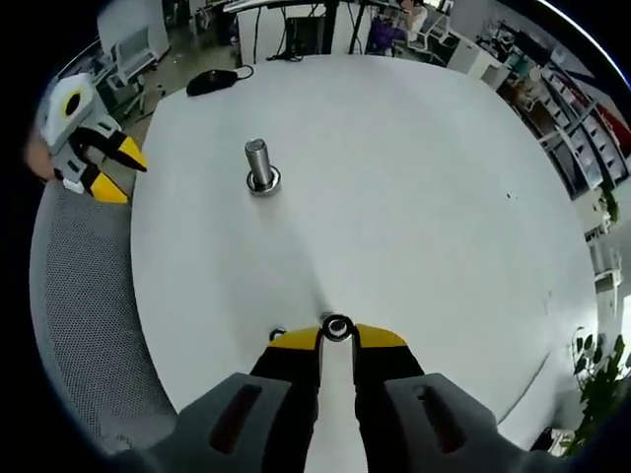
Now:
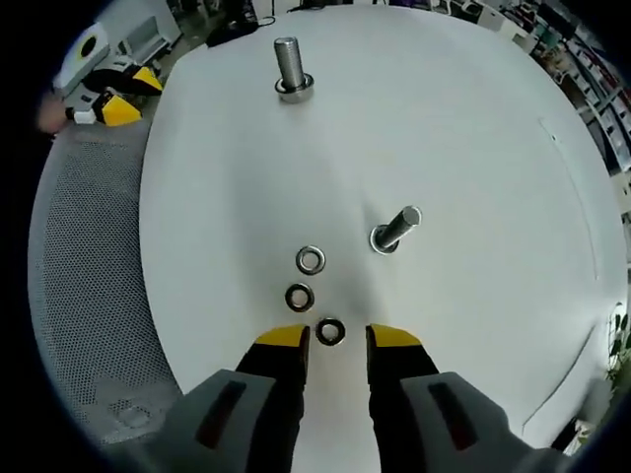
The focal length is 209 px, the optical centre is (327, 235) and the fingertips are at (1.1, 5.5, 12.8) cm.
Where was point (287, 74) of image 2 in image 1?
[257, 173]
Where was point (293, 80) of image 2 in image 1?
[262, 178]
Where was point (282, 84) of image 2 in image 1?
[253, 179]
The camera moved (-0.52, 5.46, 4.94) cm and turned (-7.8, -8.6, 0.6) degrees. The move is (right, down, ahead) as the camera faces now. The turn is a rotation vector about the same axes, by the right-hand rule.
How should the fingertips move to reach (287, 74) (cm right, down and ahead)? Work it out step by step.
Match in image 1: (257, 173)
Lens distortion: too large to triangulate
Depth ≈ 13.8 cm
Right of the camera ≈ -3.5 cm
Down from the camera ≈ -14.0 cm
From the fingertips = (right, down, depth) − fingertips = (-3.5, -14.0, 13.8) − (1.1, 5.5, 12.8) = (-4.6, -19.5, 1.0) cm
If I closed now, would that point be between the fingertips? no
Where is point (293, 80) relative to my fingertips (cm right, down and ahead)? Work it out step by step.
Match in image 1: (262, 178)
Lens distortion: too large to triangulate
Depth ≈ 14.5 cm
Right of the camera ≈ -3.0 cm
Down from the camera ≈ -13.8 cm
From the fingertips = (right, down, depth) − fingertips = (-3.0, -13.8, 14.5) − (1.1, 5.5, 12.8) = (-4.1, -19.3, 1.7) cm
If I closed now, would that point be between the fingertips? no
